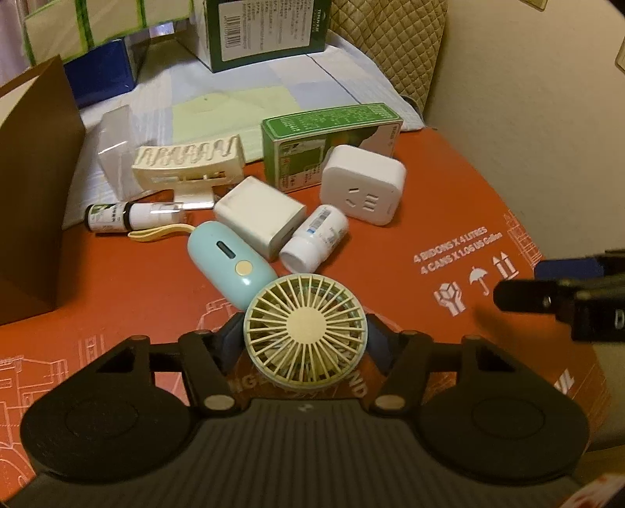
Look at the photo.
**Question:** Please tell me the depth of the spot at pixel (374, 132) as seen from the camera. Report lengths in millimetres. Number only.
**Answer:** 220

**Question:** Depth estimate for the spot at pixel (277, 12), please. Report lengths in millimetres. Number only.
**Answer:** 320

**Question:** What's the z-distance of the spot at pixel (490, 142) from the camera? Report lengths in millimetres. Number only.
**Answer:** 663

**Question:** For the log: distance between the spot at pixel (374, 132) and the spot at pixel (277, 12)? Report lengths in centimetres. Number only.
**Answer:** 28.4

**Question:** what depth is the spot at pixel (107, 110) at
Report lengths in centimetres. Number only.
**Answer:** 29.7

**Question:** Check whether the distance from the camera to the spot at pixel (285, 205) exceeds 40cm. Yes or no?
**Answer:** no

